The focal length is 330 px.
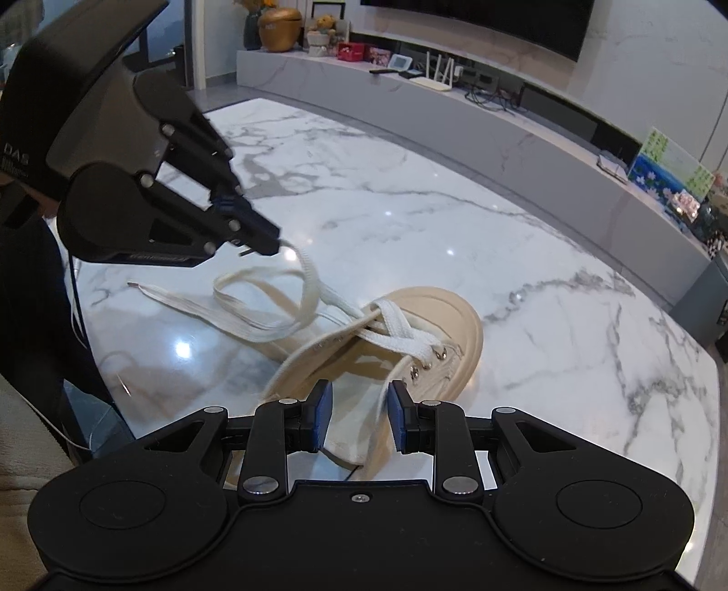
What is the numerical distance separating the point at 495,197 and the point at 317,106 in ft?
6.055

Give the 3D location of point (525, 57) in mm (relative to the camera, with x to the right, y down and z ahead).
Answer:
(792, -1190, 1172)

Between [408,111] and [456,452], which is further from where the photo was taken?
[408,111]

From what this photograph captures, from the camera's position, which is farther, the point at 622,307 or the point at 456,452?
the point at 622,307

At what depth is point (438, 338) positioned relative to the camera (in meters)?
0.230

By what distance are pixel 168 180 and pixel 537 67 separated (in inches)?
64.65

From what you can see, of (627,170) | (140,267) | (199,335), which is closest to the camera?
(199,335)

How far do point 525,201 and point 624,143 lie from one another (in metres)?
0.631

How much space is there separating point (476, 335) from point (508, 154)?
1.408 metres

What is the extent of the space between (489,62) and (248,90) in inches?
74.01

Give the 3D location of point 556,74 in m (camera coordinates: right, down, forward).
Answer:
(0.919, -1.081, 1.126)

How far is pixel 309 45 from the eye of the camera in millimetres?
1821

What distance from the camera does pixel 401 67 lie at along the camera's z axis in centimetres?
159.2

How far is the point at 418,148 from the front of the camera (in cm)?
160.6

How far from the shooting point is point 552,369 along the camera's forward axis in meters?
0.306

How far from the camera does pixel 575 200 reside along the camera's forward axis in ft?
3.996

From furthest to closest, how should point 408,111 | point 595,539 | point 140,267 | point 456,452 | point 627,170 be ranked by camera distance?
1. point 408,111
2. point 627,170
3. point 140,267
4. point 456,452
5. point 595,539

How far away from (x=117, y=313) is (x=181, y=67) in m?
3.162

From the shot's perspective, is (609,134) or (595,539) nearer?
(595,539)

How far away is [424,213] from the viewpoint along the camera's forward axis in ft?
1.478

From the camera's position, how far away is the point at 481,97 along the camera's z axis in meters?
1.408

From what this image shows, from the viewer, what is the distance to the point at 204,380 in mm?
260

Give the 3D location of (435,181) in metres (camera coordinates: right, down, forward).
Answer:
(0.121, -0.199, 0.516)
